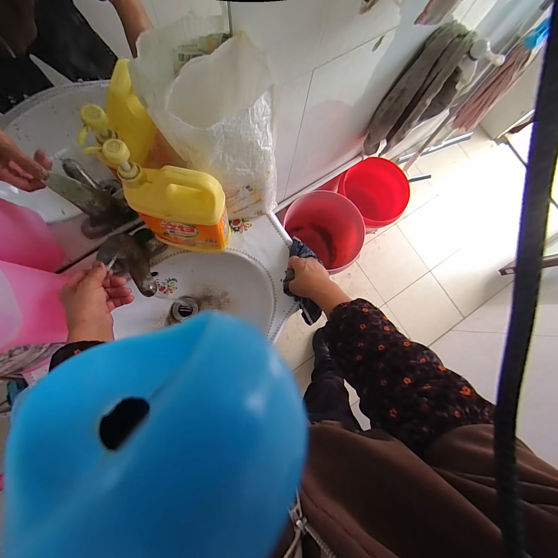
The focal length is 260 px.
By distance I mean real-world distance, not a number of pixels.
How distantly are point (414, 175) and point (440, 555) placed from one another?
1665mm

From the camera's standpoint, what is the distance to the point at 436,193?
1482 mm

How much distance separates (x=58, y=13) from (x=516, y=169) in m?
2.098

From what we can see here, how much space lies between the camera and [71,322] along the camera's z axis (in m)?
0.349

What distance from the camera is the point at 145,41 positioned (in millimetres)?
340

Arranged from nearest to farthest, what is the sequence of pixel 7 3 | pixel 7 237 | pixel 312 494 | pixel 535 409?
1. pixel 312 494
2. pixel 7 237
3. pixel 7 3
4. pixel 535 409

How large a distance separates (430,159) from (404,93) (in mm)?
942

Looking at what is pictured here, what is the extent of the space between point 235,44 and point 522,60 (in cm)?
116.3

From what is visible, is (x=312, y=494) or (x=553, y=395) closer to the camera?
(x=312, y=494)

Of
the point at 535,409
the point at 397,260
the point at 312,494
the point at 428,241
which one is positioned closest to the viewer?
the point at 312,494

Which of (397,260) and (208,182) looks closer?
(208,182)

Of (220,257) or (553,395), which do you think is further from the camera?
(553,395)

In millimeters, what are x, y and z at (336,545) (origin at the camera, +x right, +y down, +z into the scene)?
(33, 153, 149)

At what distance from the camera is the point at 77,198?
0.476 metres

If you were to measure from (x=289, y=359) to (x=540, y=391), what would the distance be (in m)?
0.894

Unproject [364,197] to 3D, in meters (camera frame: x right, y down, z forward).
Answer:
(0.429, -0.407, 1.307)

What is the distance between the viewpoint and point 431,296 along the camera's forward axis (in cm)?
135.3

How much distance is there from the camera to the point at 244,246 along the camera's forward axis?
585mm

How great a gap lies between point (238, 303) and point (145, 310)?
0.223 metres

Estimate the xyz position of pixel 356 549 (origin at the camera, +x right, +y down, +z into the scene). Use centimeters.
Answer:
(4.3, 14.9, 14.3)

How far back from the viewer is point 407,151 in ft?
4.839

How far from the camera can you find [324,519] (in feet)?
0.547

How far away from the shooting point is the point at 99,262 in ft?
1.397
